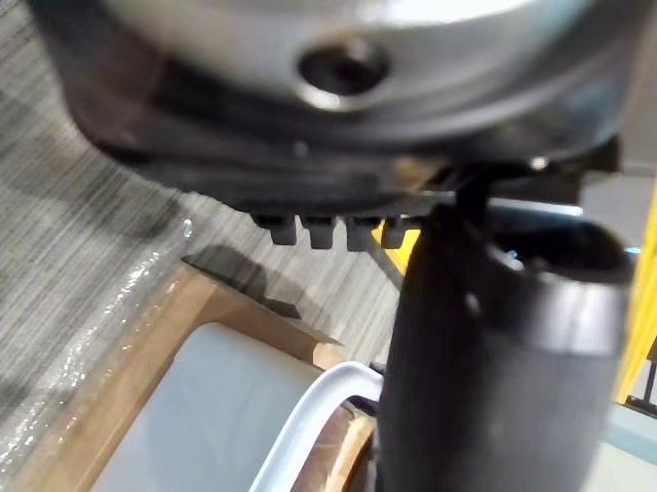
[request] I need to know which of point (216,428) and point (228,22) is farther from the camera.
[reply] Point (216,428)
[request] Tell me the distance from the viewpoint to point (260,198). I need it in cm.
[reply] Around 6.5 cm
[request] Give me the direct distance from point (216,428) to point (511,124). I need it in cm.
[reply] Around 42.0 cm
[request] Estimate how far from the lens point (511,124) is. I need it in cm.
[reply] Around 4.5 cm
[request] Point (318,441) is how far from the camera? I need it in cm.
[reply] Around 31.4 cm
